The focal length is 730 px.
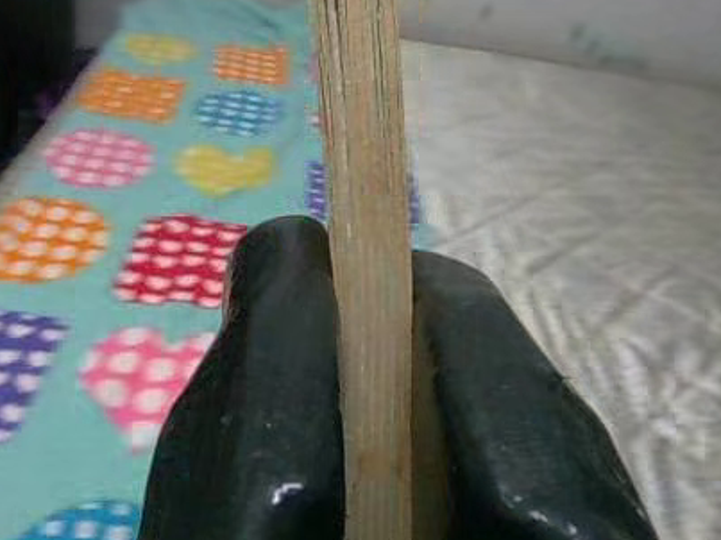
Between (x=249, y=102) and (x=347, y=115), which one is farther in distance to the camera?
(x=249, y=102)

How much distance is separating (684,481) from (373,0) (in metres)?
0.618

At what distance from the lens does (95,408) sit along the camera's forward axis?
1.789 ft

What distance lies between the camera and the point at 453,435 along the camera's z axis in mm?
62

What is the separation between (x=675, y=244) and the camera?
0.912m

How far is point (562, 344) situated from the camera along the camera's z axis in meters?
0.715

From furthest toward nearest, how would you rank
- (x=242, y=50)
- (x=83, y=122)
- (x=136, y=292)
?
(x=242, y=50) → (x=83, y=122) → (x=136, y=292)

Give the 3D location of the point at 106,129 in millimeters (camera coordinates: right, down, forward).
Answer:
(-310, -171, 856)

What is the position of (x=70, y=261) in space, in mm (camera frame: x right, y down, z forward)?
(-272, -8, 665)

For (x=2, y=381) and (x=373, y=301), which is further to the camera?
(x=2, y=381)

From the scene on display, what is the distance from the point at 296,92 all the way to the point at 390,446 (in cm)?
101.8

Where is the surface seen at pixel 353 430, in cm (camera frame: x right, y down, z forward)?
(-0.1, 1.5, 7.1)

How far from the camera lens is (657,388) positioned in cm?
68.9

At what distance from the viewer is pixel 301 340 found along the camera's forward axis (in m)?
0.067

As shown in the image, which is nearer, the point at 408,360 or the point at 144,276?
the point at 408,360

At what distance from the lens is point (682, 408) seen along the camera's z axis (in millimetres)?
676

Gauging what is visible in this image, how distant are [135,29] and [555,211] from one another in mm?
695

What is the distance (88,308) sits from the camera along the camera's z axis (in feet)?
2.052

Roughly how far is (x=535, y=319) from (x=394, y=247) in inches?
27.09

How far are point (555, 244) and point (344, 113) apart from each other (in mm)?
816

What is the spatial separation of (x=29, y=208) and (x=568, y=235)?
60.5 centimetres

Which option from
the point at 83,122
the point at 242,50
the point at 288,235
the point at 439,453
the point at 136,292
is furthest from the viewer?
the point at 242,50

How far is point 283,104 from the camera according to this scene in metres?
1.001
